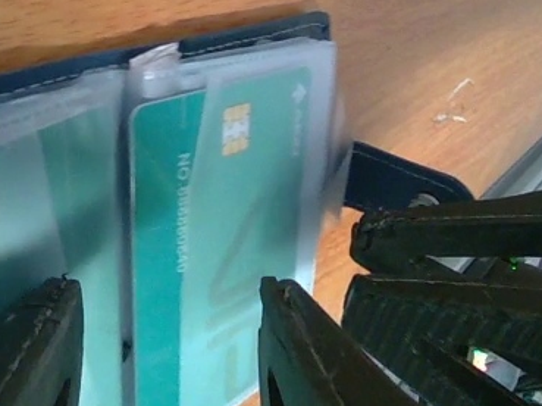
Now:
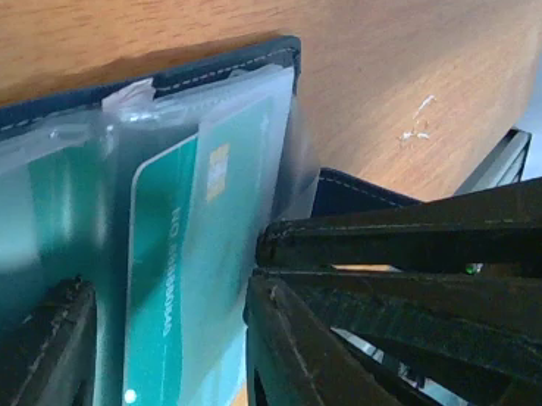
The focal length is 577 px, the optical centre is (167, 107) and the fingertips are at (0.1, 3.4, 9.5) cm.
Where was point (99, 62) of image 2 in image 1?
[130, 27]
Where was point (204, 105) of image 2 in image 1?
[226, 68]
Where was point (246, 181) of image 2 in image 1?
[278, 146]
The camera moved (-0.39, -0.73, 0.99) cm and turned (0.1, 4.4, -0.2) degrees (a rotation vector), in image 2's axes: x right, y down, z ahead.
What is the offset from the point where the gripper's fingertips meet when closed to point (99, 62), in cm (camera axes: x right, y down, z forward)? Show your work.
Same point in image 1: (130, 27)
Lens distortion: small
Without the rotation = (130, 27) rotated by (-0.1, -4.4, 0.2) degrees = (85, 27)
Parallax in y = 27 − 62 = -35 px
Pixels from centre = 27 − 107 = -80 px
Depth = (focal length × move down − pixels from centre × move ahead) ÷ parallax = (577 × (-0.73) − (-80) × 0.99) ÷ (-35) = (-421.21 − (-79.2)) ÷ (-35) = -342.01 ÷ (-35) = 9.8 cm
Right of the camera = (x − centre x) × depth ÷ focal length = (99 − 167) × 9.8 ÷ 577 = -1.2 cm
Down from the camera = (y − centre y) × depth ÷ focal length = (62 − 107) × 9.8 ÷ 577 = -0.8 cm
Offset = (right, down, depth) − fingertips = (-1.2, -0.8, 9.8) − (0.1, 3.4, 9.5) = (-1.3, -4.2, 0.3) cm
Is that point where the fingertips would close? no
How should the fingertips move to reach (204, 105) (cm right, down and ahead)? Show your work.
Same point in image 1: (226, 68)
Lens distortion: small
Without the rotation = (226, 68) rotated by (-0.1, -4.4, 0.2) degrees = (182, 69)
Parallax in y = 69 − 105 = -36 px
Pixels from centre = 69 − 107 = -38 px
Depth = (focal length × move down − pixels from centre × move ahead) ÷ parallax = (577 × (-0.73) − (-38) × 0.99) ÷ (-36) = (-421.21 − (-37.62)) ÷ (-36) = -383.59 ÷ (-36) = 10.7 cm
Right of the camera = (x − centre x) × depth ÷ focal length = (204 − 167) × 10.7 ÷ 577 = 0.7 cm
Down from the camera = (y − centre y) × depth ÷ focal length = (105 − 107) × 10.7 ÷ 577 = 0.0 cm
Offset = (right, down, depth) − fingertips = (0.7, 0.0, 10.7) − (0.1, 3.4, 9.5) = (0.6, -3.4, 1.2) cm
Is that point where the fingertips would close? no
